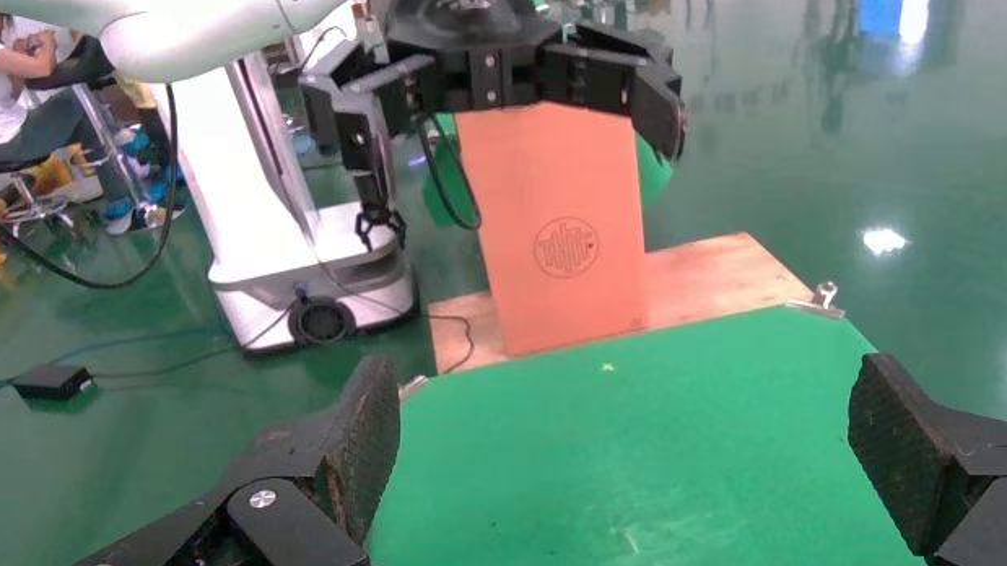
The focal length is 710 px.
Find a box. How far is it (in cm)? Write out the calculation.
Position in the image: (547, 155)
Edges: (481, 235), (640, 212)
Size in the image = √((640 - 481)² + (235 - 212)²) = 161 px
Real size ≈ 37.6 cm
Distance from the camera = focal length × real size / size in the image = 710 × 37.6 / 161 = 165.8 cm
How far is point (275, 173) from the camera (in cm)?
212.3
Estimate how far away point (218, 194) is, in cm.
205.5
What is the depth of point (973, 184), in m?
2.132
